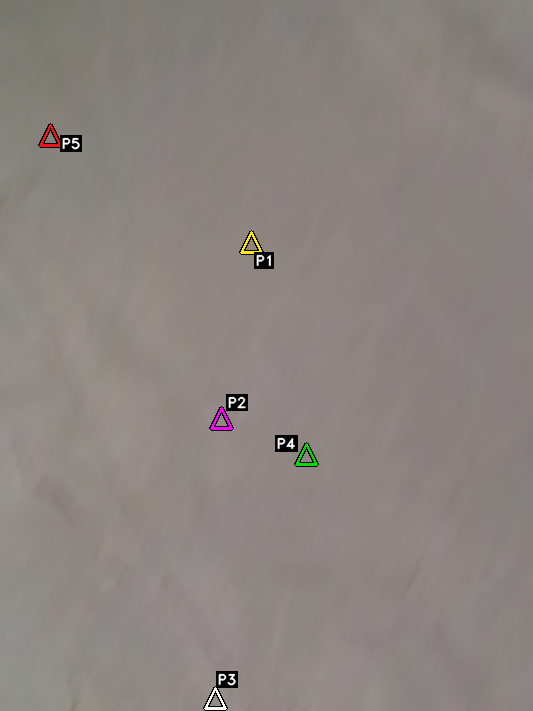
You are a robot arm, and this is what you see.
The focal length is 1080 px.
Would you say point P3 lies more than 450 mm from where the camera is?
no
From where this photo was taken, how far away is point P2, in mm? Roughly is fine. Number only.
230
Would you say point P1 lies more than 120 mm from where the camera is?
yes
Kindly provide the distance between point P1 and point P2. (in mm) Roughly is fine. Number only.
40
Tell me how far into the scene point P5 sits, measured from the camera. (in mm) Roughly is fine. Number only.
244
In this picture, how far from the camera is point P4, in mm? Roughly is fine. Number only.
228
